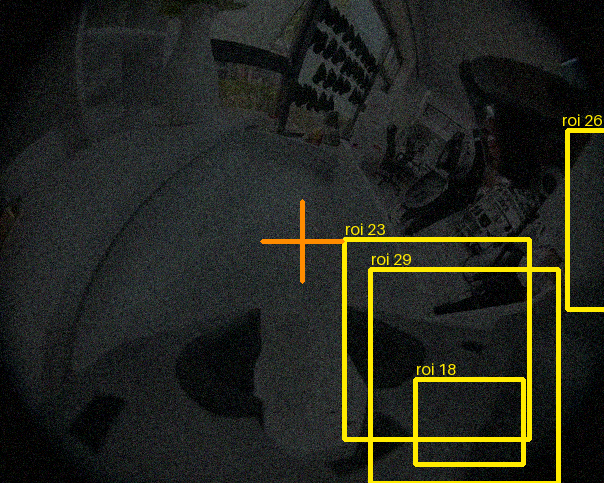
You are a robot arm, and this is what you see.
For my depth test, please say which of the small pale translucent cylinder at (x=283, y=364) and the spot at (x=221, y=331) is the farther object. the small pale translucent cylinder at (x=283, y=364)
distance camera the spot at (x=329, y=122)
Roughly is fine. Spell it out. one hundred fifty-nine centimetres
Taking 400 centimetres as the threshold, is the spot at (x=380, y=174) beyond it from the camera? no
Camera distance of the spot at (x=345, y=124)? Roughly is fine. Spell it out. two hundred six centimetres
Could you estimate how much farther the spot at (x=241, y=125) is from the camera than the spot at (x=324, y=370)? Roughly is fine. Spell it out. eight centimetres
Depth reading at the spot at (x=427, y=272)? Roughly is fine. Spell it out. one hundred thirty-five centimetres
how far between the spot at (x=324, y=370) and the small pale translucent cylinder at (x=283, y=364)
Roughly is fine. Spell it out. five centimetres
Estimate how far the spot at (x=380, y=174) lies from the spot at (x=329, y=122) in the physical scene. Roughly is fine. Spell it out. one hundred fifty-five centimetres
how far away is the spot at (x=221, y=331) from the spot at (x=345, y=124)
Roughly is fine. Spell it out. three hundred one centimetres
